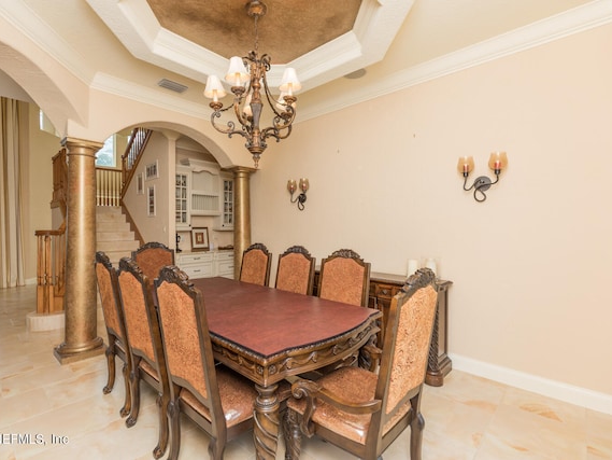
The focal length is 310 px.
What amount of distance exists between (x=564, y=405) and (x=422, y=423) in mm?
1518

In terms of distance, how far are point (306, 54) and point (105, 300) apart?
265 cm

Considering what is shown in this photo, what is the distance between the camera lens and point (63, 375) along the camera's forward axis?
8.52ft

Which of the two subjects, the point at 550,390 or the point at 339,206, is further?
the point at 339,206

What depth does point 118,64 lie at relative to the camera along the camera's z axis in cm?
285

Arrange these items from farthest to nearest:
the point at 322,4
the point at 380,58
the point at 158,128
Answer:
the point at 158,128 → the point at 380,58 → the point at 322,4

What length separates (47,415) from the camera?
2.03 m

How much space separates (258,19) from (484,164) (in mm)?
2181

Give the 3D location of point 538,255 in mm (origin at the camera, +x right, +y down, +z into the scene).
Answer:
(1798, 200, 2512)

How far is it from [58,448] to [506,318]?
3.25 m

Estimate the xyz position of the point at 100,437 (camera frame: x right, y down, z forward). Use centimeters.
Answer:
(-125, 126, 184)

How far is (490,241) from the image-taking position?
8.90 ft

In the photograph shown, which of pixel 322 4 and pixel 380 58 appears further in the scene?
pixel 380 58

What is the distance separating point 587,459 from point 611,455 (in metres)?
0.17

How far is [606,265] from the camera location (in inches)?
89.6

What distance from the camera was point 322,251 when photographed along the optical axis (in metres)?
3.95

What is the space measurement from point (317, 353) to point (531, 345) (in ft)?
6.58

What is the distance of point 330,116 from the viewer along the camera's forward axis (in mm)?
3858

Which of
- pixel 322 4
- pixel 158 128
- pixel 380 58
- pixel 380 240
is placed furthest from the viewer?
pixel 158 128

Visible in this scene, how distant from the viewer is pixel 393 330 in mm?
1222

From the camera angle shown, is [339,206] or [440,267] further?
[339,206]

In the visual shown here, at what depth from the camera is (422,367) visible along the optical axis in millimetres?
1507

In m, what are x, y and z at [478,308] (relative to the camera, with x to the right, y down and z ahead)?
(1.49, 0.68, 2.78)
